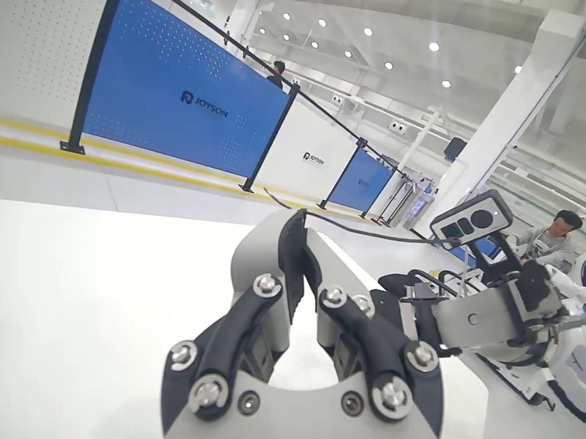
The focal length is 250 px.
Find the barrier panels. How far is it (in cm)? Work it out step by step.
Position in the image: (171, 101)
Edge pixels: (101, 58), (280, 115)
Size in pixels = √((280 - 101)² + (115 - 58)²) = 188 px
Real size ≈ 145.1 cm
Depth = focal length · real size / size in pixels = 250 · 145.1 / 188 = 193.0 cm
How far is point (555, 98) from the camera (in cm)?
358.4
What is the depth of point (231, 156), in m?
2.46
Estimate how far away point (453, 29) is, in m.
3.82
